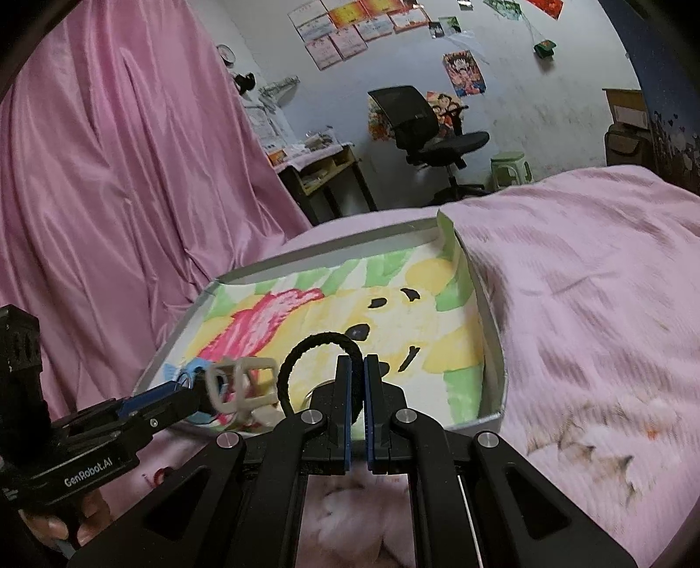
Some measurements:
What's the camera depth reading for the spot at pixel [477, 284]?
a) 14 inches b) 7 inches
b) 7 inches
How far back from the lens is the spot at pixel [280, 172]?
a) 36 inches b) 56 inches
a) 36 inches
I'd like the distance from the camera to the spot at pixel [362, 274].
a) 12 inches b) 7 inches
a) 12 inches
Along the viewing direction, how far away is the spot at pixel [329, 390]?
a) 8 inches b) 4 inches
b) 4 inches
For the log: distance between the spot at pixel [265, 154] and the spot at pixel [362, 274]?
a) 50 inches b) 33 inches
b) 33 inches
